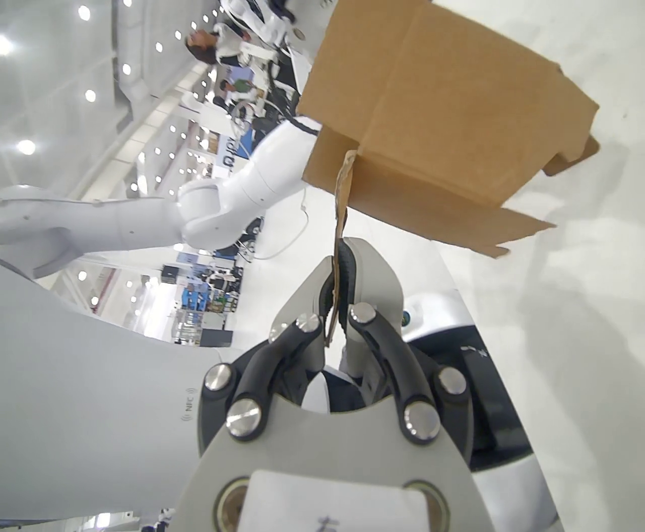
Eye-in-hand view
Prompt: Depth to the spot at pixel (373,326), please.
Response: In camera coordinates, the spot at pixel (373,326) has a depth of 8 cm.

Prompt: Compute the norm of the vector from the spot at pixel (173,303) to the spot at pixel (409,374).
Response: The spot at pixel (173,303) and the spot at pixel (409,374) sit about 651 cm from each other.

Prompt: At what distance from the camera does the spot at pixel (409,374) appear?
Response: From the viewpoint of this photo, the spot at pixel (409,374) is 7 cm away.

